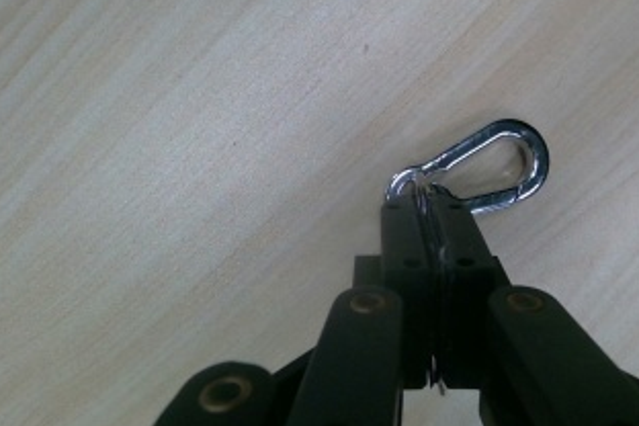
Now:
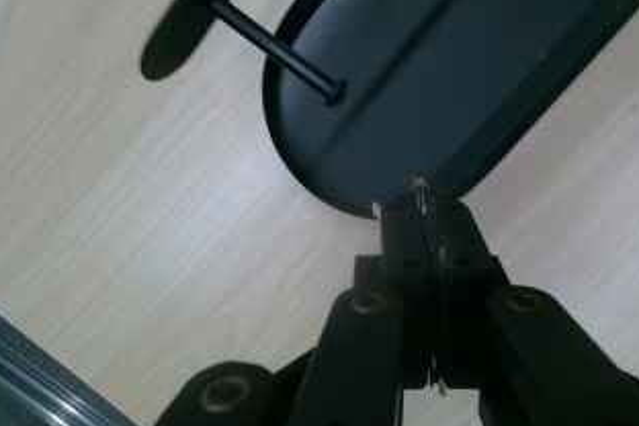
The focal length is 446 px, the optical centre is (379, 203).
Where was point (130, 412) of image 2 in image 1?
out of view
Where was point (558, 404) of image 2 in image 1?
on the gripper
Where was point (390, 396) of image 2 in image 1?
on the gripper
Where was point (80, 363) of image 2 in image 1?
out of view
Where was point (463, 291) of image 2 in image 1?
on the gripper
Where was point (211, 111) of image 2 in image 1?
out of view
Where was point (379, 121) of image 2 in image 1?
out of view
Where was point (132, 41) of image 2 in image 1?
out of view
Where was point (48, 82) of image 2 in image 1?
out of view
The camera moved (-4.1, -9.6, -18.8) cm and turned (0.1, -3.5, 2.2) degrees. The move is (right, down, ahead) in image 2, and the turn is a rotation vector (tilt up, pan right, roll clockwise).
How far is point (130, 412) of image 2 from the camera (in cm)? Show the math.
Same point in image 1: out of view, so can't triangulate
Estimated depth: about 32.6 cm
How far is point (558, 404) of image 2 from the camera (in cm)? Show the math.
Same point in image 1: it moves with the camera, so can't triangulate
Estimated depth: about 5.1 cm
